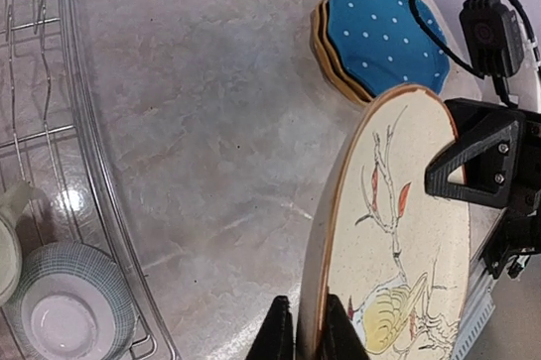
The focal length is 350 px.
### How far am I from the blue dotted plate at pixel (385, 35), measured at the fingertips, in inches?
16.6

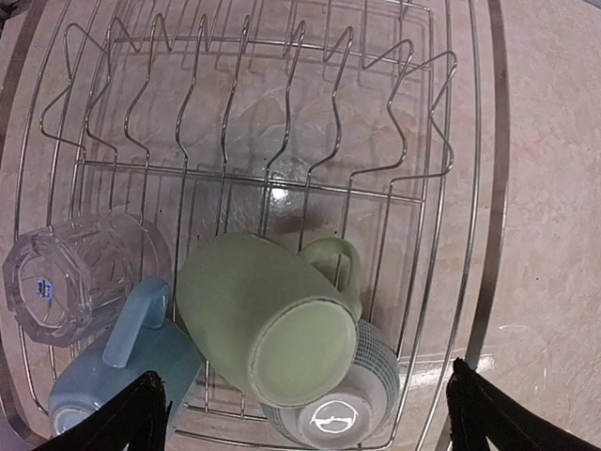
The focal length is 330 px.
### How far am I from the light green mug at pixel (269, 319), measured at the fingertips, in inches?
1.5

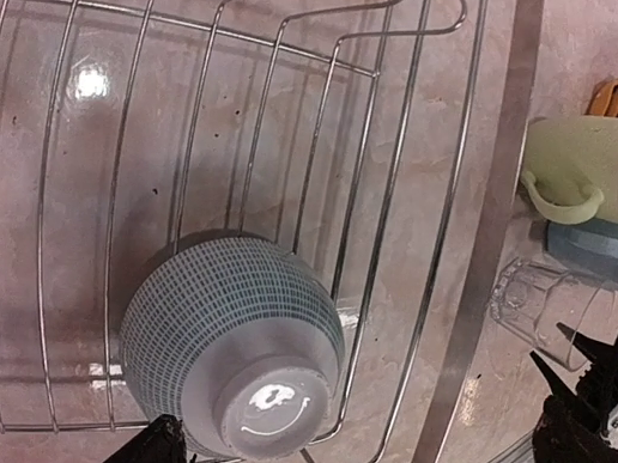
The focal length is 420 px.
### How far am I from the light blue cup at pixel (604, 247), measured at the fingertips, in inches?
11.9

